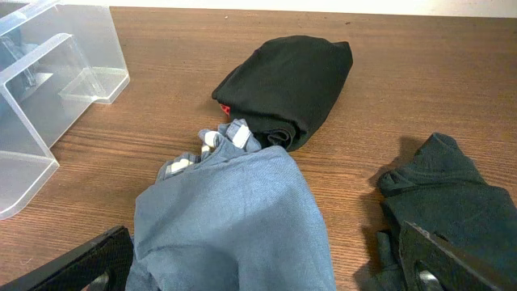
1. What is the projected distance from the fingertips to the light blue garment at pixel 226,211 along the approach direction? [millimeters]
about 78 millimeters
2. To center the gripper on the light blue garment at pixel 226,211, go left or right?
left
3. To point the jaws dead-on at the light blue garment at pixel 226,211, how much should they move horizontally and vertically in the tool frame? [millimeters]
left: 21 millimeters; down: 49 millimeters
